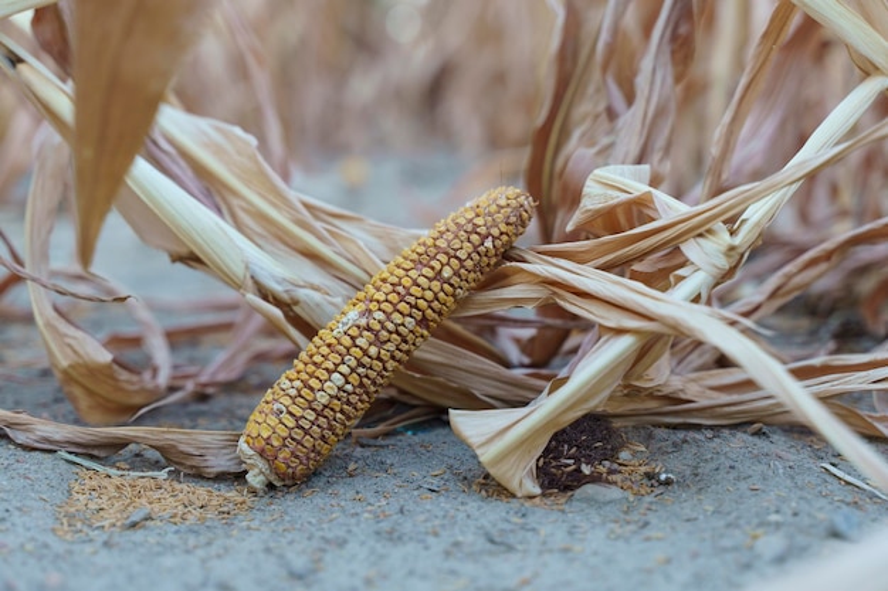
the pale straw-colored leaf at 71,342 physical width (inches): 2.1
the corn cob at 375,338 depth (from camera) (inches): 22.3
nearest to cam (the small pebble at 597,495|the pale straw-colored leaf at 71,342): small pebble
